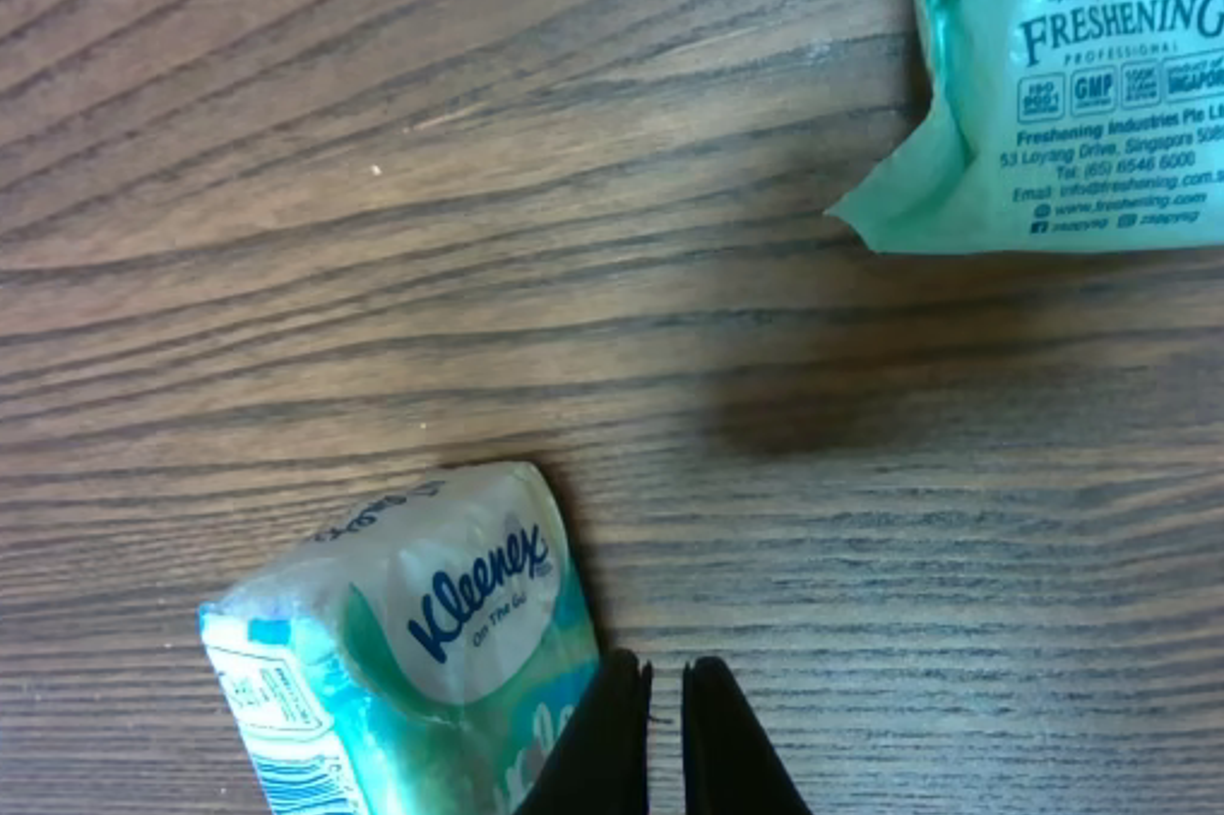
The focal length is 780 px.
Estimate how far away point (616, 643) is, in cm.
14.1
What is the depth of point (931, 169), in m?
0.08
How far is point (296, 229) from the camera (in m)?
0.13
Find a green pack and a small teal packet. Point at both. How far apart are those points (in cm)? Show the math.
Green pack: pixel (1172, 114), depth ~ 7.7 cm
Small teal packet: pixel (402, 650), depth ~ 9.5 cm
Offset across the image ~ 10.2 cm
Depth offset = 9.5 - 7.7 = 1.8 cm
Total distance = sqrt(offset across the image**2 + depth offset**2) = sqrt(10.2**2 + 1.8**2) = 10.4 cm
